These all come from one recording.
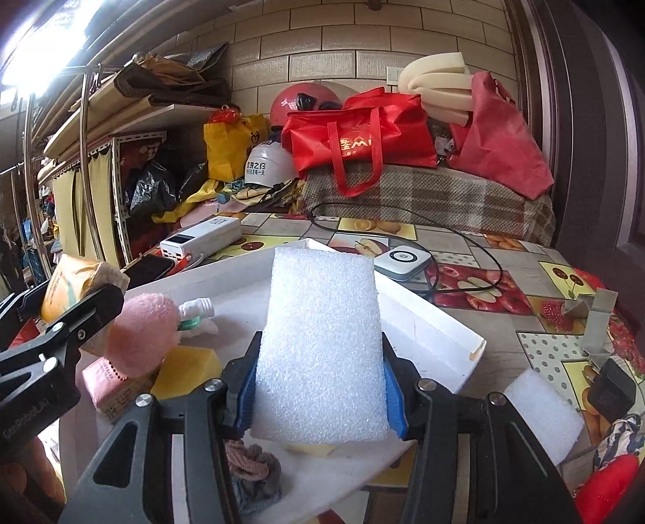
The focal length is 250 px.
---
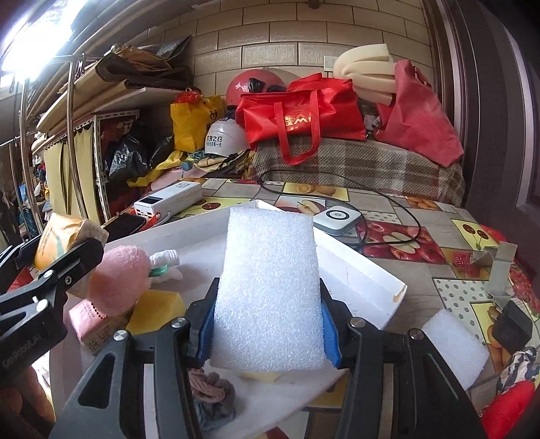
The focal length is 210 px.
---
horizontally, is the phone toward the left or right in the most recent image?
left
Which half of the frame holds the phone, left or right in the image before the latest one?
left
